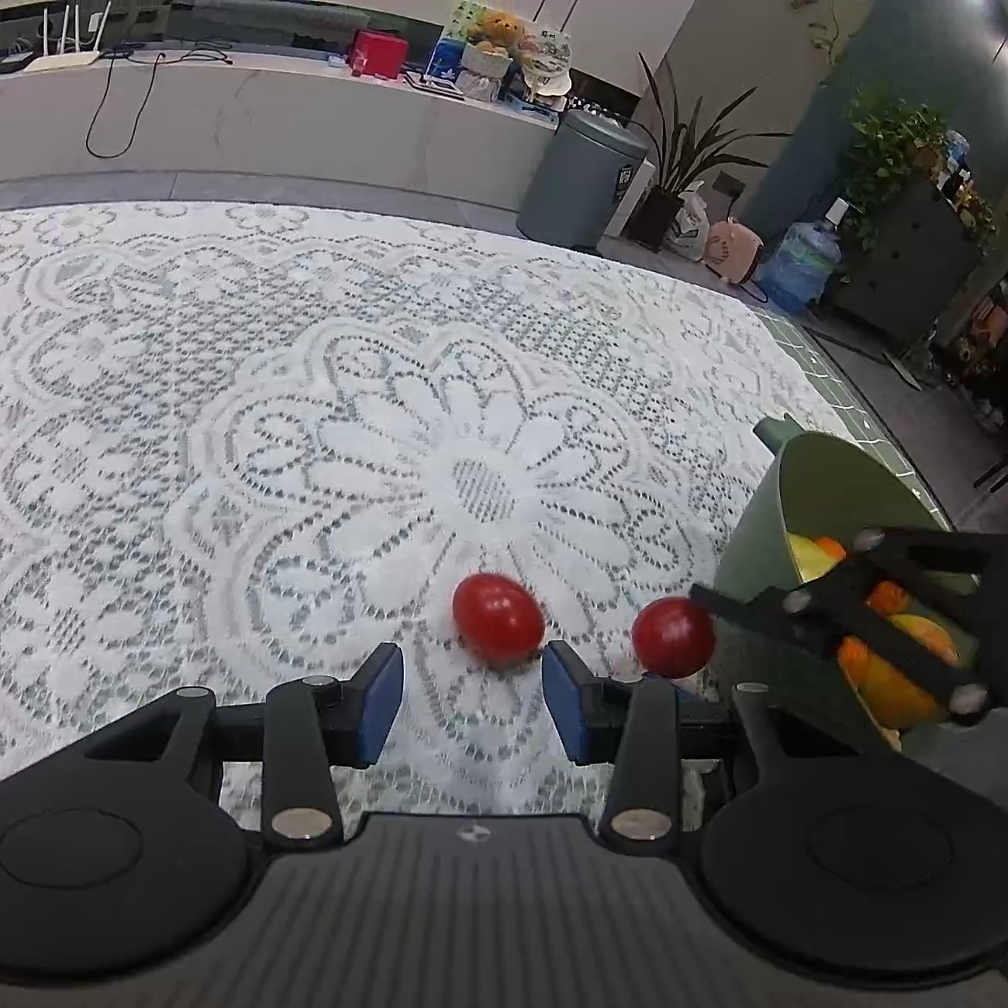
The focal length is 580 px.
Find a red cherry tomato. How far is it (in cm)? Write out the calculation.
Location: (498, 618)
Endpoints: (485, 572), (514, 668)
Size in pixels = √((514 - 485)² + (668 - 572)²) = 100 px
Actual size ≈ 3.6 cm
Distance from the camera = focal length · actual size / size in pixels = 580 · 3.6 / 100 = 20.9 cm
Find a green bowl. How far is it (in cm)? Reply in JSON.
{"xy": [766, 534], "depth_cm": 19.1}
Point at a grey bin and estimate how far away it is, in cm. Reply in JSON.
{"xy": [579, 181], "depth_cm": 135.6}
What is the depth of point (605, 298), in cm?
44.0
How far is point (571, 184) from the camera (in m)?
1.37
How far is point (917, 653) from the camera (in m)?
0.11
